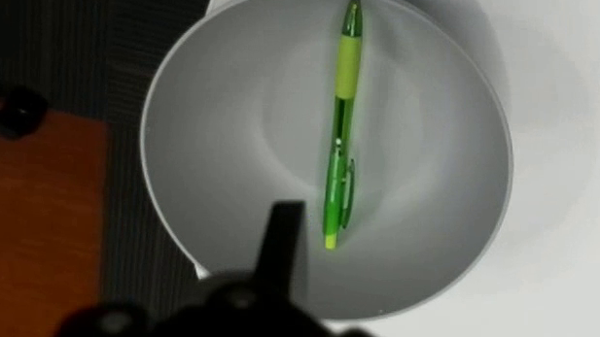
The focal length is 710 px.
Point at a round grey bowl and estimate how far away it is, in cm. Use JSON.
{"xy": [242, 89], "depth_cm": 37.1}
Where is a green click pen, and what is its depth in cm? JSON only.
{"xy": [341, 167], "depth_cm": 37.7}
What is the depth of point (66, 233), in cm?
136.9
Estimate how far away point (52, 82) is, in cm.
123.5
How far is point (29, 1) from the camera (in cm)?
117.8
